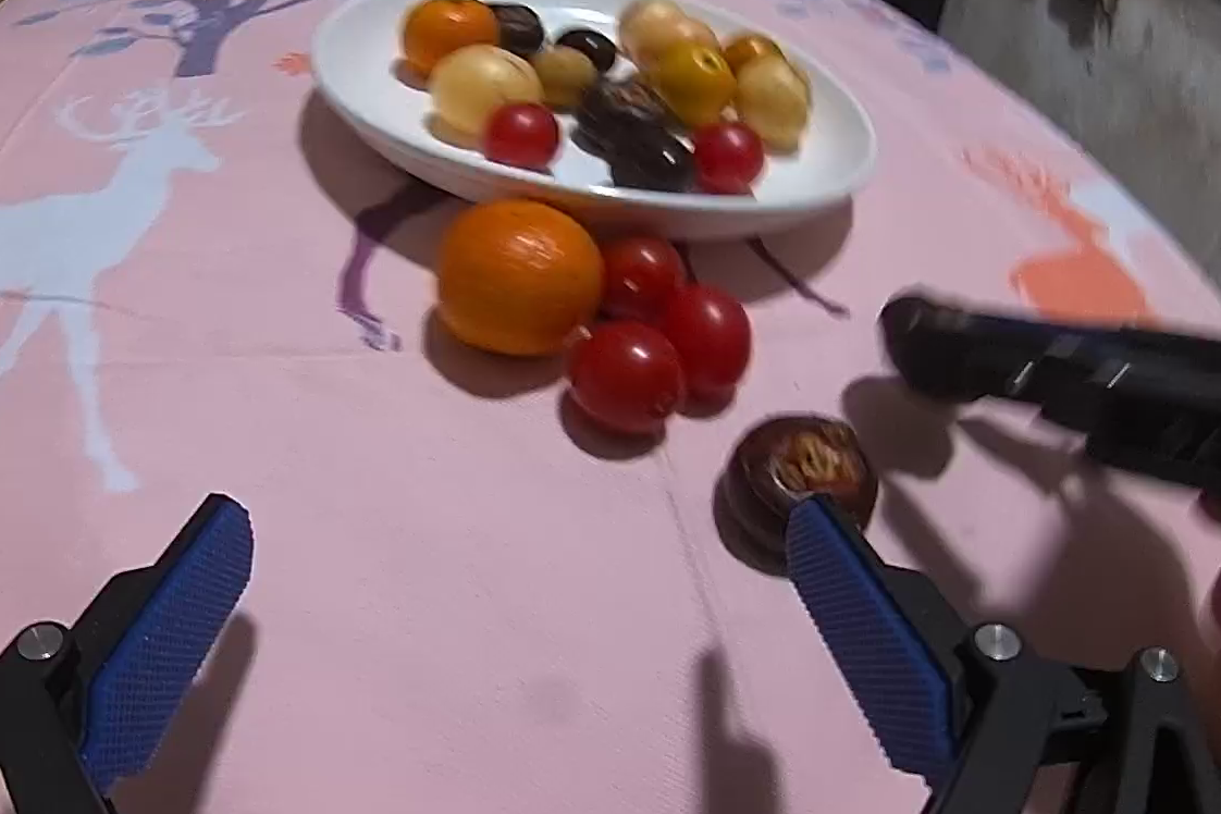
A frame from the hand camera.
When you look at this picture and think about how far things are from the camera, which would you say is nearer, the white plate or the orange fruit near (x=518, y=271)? The orange fruit.
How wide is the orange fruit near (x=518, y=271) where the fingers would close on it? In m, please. 0.045 m.
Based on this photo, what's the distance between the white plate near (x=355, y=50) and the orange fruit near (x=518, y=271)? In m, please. 0.178 m.
